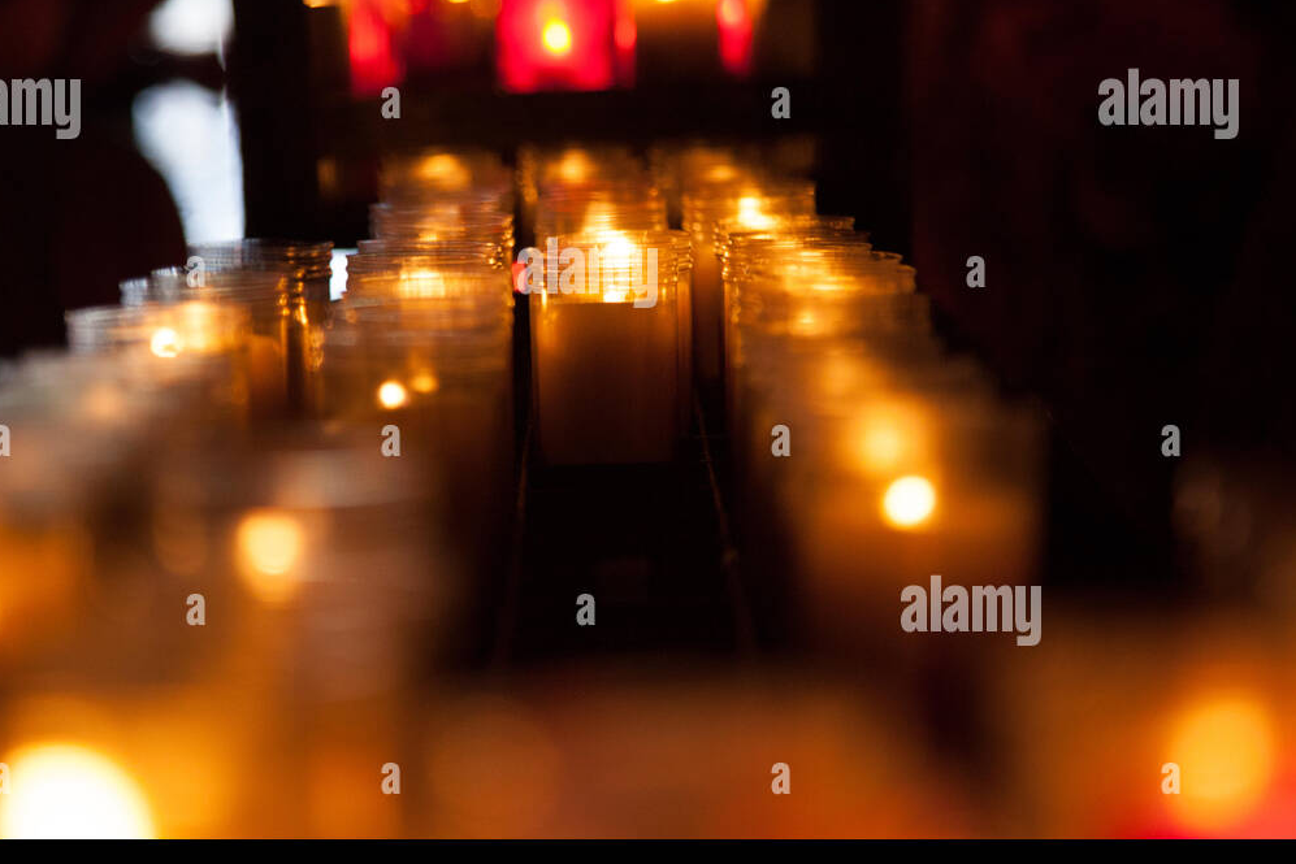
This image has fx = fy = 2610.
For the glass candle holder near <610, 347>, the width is 0.06 m.
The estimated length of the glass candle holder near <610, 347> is 0.09 m.
